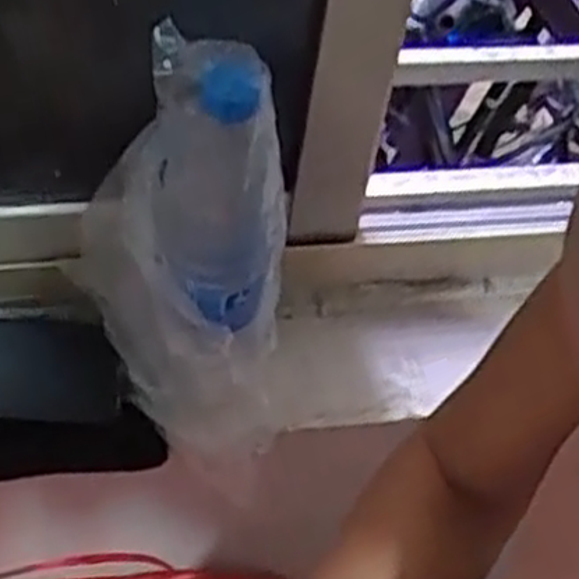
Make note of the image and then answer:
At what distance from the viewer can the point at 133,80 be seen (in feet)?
2.092

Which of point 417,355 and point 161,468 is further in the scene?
point 417,355

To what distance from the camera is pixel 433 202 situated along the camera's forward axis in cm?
85.8

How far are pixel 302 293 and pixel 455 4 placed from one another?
2.512 ft

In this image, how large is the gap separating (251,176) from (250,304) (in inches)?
3.70

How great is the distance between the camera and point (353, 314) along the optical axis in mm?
715

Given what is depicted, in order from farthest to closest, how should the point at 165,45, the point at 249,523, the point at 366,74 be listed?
the point at 249,523 > the point at 366,74 > the point at 165,45

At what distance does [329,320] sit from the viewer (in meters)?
0.712

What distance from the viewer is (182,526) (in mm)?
683

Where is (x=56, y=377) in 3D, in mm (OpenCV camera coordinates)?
(-157, 59, 680)

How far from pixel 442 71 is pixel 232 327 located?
0.929 ft

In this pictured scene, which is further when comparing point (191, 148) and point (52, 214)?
point (52, 214)

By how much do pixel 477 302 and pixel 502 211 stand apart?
156 mm

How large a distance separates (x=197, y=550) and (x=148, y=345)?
173 mm

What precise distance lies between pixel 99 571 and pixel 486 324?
0.323m

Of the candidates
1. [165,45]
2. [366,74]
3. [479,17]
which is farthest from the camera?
[479,17]

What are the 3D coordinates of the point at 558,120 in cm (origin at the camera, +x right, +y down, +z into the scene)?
(56.4, -35.1, 226.3)

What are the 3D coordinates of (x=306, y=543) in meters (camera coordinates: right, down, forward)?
(0.012, 0.184, 0.734)

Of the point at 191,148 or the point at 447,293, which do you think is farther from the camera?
the point at 447,293

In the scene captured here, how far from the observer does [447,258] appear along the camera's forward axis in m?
0.718

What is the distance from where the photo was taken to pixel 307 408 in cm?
66.5

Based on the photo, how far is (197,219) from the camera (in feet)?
1.832

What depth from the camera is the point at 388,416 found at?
676 mm
